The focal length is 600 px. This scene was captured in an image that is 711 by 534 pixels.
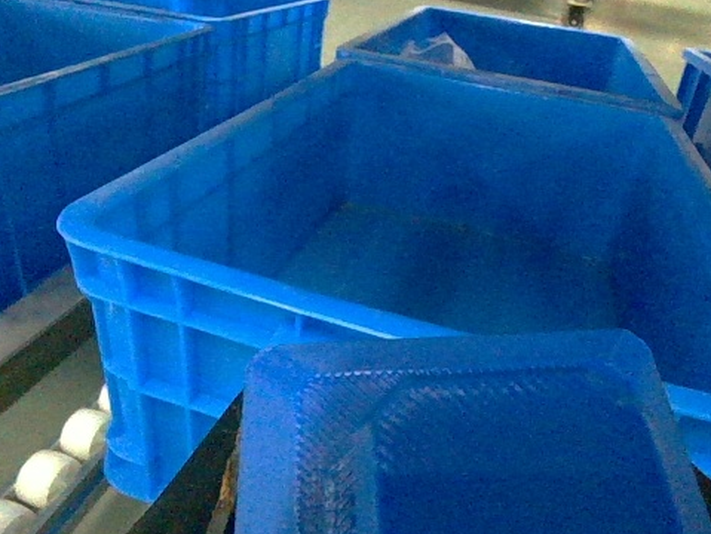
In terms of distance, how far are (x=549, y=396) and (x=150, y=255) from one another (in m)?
0.201

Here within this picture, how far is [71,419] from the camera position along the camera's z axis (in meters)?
0.374

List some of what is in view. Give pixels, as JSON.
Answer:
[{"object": "empty blue bin", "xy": [374, 319]}]

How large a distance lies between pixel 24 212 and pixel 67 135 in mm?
70

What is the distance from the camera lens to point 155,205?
30.5 cm

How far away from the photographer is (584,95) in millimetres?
553

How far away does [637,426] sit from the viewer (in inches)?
2.47

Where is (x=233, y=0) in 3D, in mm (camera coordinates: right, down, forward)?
(-212, -466, 1042)

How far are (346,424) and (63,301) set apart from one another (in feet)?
1.412

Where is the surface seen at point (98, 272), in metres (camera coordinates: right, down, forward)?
(-0.109, 0.002, 0.257)

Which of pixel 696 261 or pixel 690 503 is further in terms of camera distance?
pixel 696 261

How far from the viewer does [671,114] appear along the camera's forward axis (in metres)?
0.535

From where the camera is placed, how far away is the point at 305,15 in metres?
0.929

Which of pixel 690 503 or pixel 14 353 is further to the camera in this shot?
pixel 14 353

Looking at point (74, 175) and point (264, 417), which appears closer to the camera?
point (264, 417)

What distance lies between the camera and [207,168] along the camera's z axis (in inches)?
13.77

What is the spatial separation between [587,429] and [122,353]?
0.837 feet

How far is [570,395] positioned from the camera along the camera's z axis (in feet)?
0.209
